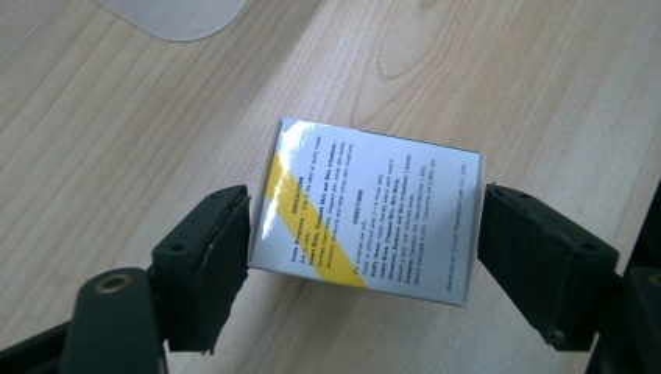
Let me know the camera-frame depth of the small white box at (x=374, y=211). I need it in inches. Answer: Roughly 3.3 in from the viewpoint.
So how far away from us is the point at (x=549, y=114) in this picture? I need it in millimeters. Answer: 152 mm or so.
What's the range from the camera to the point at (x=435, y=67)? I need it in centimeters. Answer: Depth: 15.5 cm.
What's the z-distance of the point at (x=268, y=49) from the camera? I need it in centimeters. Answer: I'd say 15.5 cm.
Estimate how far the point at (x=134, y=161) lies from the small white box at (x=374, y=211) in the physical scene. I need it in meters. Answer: Roughly 0.113 m in a straight line.
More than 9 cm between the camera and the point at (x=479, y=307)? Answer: yes
